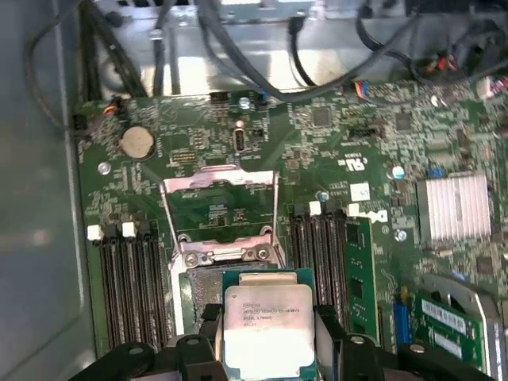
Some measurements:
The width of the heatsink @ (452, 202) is 1.9 in.
